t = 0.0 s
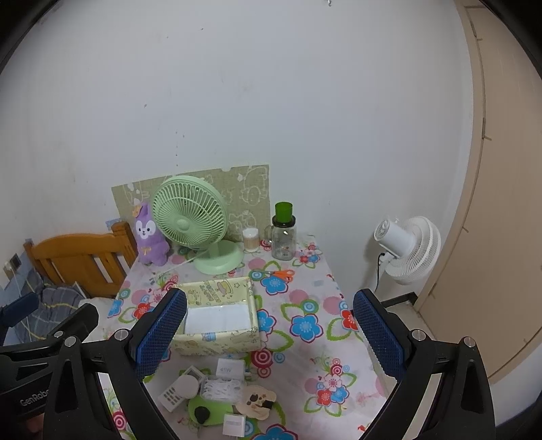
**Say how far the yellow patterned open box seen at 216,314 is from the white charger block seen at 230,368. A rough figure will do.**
0.16 m

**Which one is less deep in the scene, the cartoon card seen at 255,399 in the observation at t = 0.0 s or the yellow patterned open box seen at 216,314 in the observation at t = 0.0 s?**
the cartoon card

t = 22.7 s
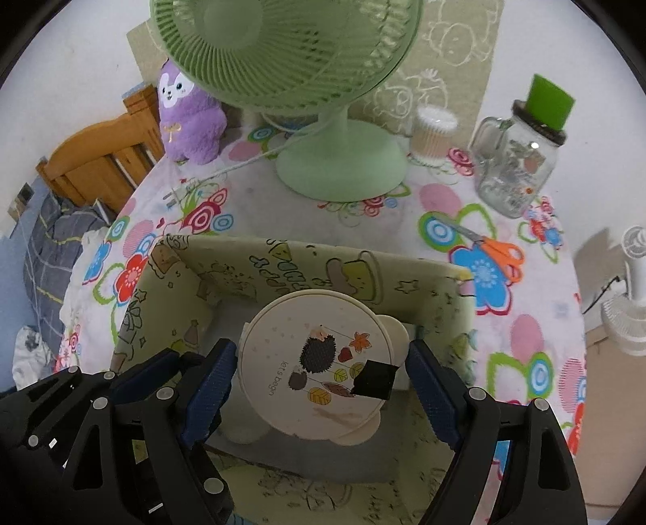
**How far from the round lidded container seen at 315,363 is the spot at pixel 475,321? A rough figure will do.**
0.08 m

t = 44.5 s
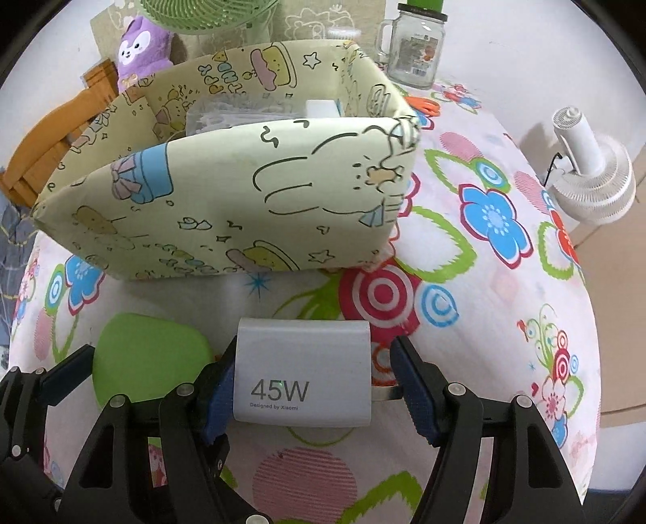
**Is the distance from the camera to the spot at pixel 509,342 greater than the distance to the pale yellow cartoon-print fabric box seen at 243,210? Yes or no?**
yes

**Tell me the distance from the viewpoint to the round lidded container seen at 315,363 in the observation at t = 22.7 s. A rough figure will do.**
0.11 m

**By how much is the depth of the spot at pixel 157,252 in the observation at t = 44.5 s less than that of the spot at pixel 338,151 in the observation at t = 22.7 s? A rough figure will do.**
0.17 m

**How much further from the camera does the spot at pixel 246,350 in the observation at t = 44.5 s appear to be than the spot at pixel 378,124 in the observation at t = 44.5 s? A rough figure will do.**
0.03 m

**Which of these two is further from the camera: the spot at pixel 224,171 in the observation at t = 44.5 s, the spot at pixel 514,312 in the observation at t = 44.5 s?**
the spot at pixel 514,312 in the observation at t = 44.5 s

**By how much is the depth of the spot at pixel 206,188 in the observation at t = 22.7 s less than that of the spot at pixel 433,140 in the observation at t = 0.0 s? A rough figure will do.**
0.34 m

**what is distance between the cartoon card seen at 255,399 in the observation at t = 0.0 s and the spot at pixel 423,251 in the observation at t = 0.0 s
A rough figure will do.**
0.70 m

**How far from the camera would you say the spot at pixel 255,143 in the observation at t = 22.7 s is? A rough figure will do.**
0.34 m

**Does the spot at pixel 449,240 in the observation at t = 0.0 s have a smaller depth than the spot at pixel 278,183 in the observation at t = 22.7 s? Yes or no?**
no

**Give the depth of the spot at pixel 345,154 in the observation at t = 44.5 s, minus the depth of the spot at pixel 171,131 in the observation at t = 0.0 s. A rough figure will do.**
-0.48 m

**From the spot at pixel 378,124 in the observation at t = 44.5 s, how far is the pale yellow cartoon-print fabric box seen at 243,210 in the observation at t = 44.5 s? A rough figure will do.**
0.06 m

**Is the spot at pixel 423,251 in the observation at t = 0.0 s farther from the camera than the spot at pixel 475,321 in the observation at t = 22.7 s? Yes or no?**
yes

